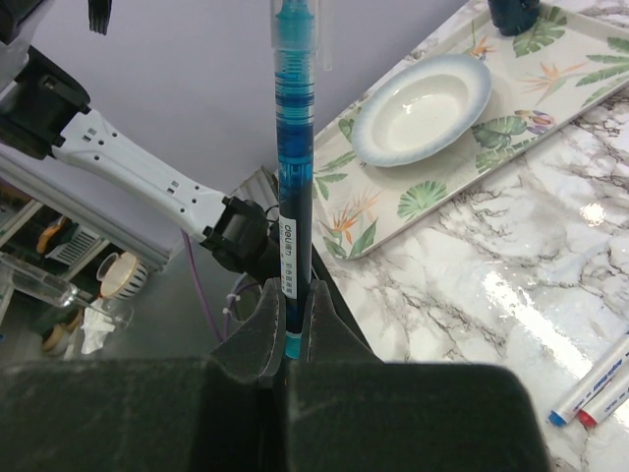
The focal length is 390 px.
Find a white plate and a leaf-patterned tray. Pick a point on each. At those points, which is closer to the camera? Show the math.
White plate: at (420, 112), depth ≈ 58.1 cm
Leaf-patterned tray: at (553, 71), depth ≈ 49.6 cm
Comparison: 49.6 < 58.1
Closer to the camera: leaf-patterned tray
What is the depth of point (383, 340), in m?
0.437
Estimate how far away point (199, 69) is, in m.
0.662
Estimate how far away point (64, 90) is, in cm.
41.4
